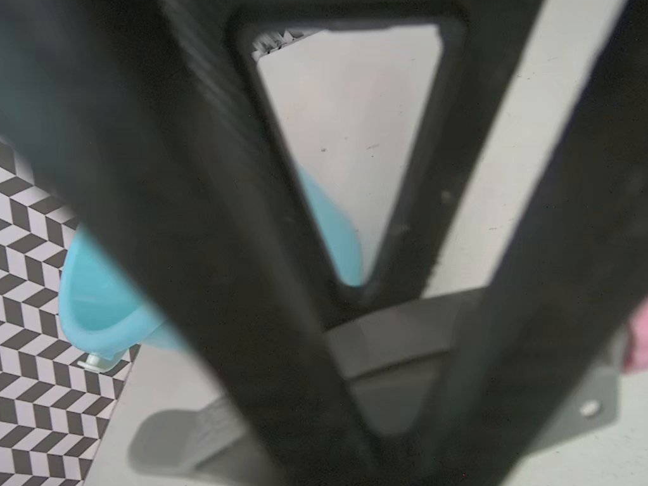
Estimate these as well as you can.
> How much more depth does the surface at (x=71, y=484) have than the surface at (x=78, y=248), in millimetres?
about 207 mm
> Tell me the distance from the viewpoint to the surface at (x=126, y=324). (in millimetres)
about 283 mm
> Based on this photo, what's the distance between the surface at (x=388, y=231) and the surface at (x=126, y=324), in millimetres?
about 254 mm
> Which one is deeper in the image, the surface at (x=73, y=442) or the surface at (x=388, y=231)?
the surface at (x=73, y=442)
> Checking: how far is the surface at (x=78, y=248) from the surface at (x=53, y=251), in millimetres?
about 241 mm
